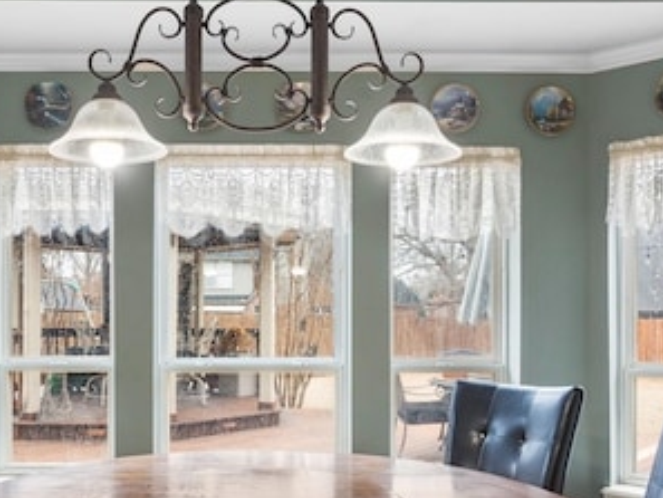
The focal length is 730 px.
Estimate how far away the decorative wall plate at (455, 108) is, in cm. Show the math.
Edges: (456, 82), (456, 134)
Actual size: about 21.7 cm
Size in pixels = 134 - 82 = 52 px
Depth = focal length * actual size / size in pixels = 730 * 21.7 / 52 = 304.6 cm
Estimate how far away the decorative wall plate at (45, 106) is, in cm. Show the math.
Edges: (23, 105), (73, 105)
Actual size: about 21.0 cm
Size in pixels = 73 - 23 = 50 px
Depth = focal length * actual size / size in pixels = 730 * 21.0 / 50 = 306.6 cm
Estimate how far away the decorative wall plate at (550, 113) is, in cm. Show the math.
Edges: (550, 84), (550, 136)
Actual size: about 21.8 cm
Size in pixels = 136 - 84 = 52 px
Depth = focal length * actual size / size in pixels = 730 * 21.8 / 52 = 306.0 cm
